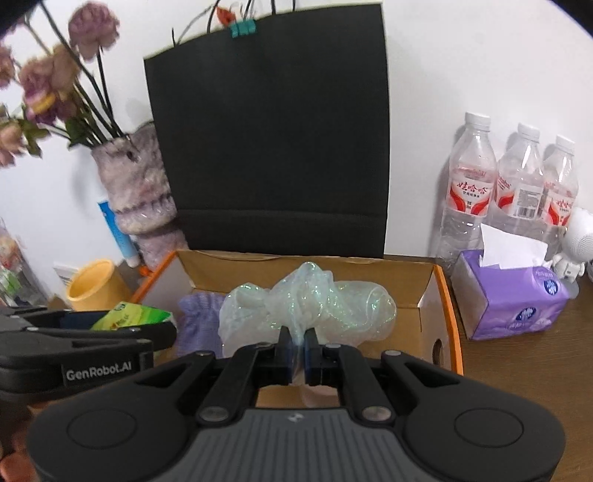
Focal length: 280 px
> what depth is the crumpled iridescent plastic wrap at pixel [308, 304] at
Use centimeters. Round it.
That's 14 centimeters.
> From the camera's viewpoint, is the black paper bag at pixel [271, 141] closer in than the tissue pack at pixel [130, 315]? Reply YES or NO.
NO
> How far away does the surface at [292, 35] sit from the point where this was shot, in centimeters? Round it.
17 centimeters, roughly.
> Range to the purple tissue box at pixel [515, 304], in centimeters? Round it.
That's 22 centimeters.
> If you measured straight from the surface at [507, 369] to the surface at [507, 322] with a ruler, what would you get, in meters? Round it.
Looks like 0.05 meters.
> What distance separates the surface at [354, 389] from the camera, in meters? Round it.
Its depth is about 0.07 meters.
